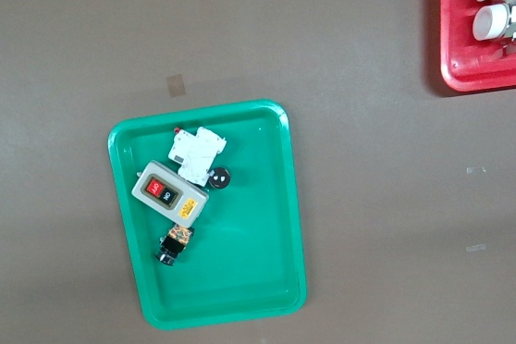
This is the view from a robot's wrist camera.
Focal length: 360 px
Width of the green tray greater than 60 centimetres? Answer yes or no.
No
Distance of the green tray from the lens in centimeters? Just the number.
58.4
